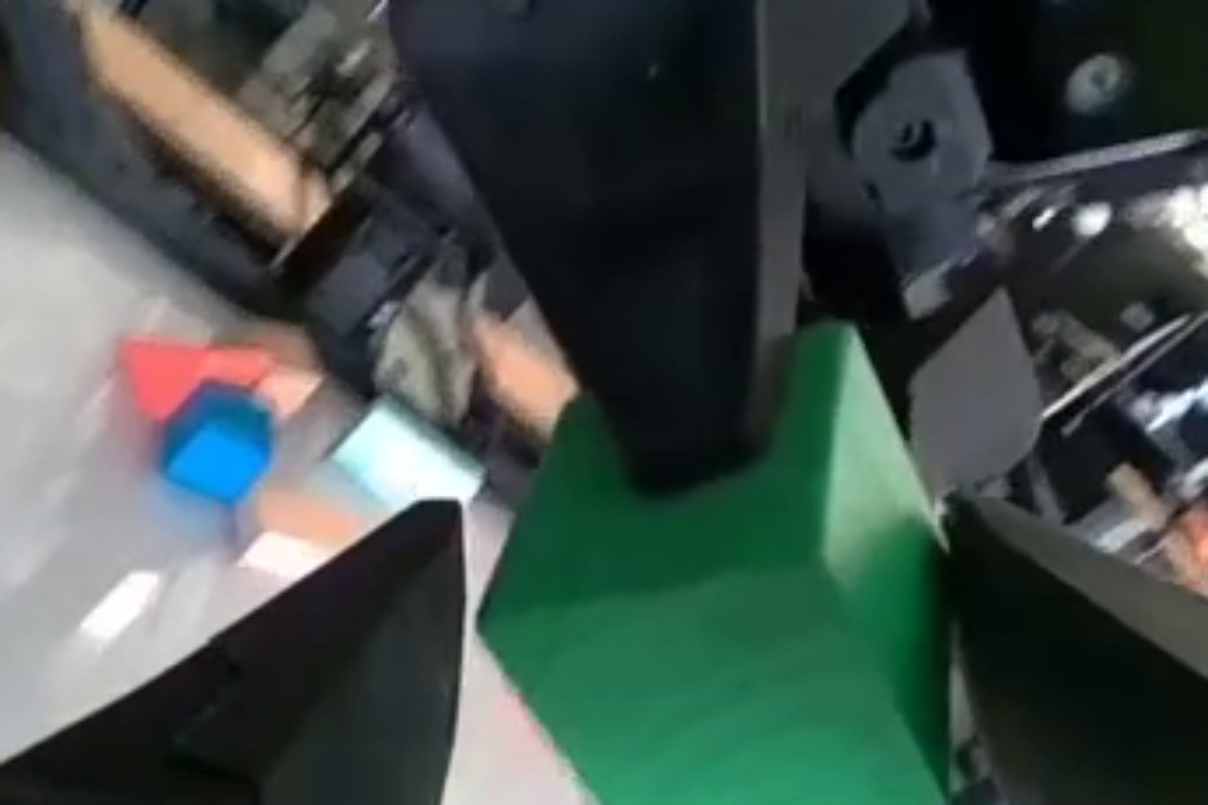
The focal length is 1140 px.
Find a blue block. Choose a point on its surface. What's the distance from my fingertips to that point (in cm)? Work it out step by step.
Where the fingertips would meet: at (692, 560), depth ≈ 10.9 cm
Blue block: at (222, 425), depth ≈ 41.2 cm
Ahead = object depth - fingertip depth = 41.2 - 10.9 = 30.3 cm
Right of the fingertips ≈ -14.2 cm
Down from the fingertips ≈ 0.3 cm
Total distance = √(ahead² + right² + down²) = √(30.3² + (-14.2)² + 0.3²) = 33.5 cm
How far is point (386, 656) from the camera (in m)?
0.077
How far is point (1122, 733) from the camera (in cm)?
7.4
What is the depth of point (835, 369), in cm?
9.7
